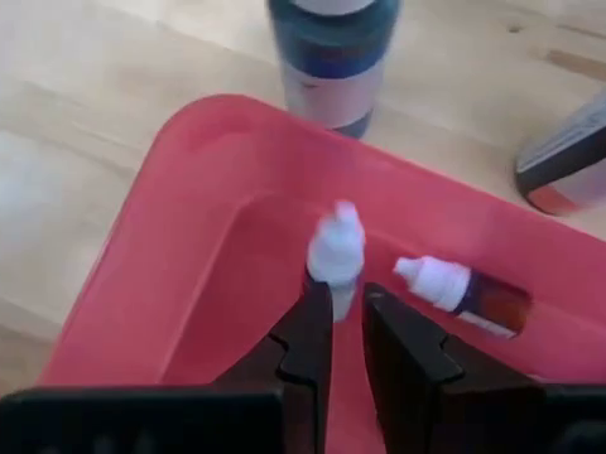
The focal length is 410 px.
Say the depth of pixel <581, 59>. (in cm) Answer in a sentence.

The distance between the lens and pixel <581, 59> is 17.2 cm.

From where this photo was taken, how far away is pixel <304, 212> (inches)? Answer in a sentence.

Along the camera's viewing axis, pixel <304, 212> is 6.6 in out.

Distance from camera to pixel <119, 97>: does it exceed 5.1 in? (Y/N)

Y

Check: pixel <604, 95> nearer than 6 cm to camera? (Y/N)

N

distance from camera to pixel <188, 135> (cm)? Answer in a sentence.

Seen from the camera, pixel <188, 135> lies at a depth of 10.9 cm.

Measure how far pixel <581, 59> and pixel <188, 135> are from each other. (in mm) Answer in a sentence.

Pixel <188, 135> lies at a distance from pixel <581, 59> of about 170 mm.

